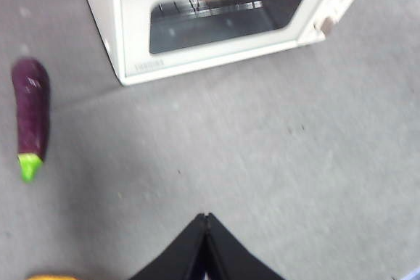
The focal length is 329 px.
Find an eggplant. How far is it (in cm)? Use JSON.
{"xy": [31, 113], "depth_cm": 42.6}
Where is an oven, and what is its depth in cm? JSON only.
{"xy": [215, 27], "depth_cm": 47.4}
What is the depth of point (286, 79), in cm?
56.1
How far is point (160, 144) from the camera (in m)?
0.474
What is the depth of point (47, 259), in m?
0.390
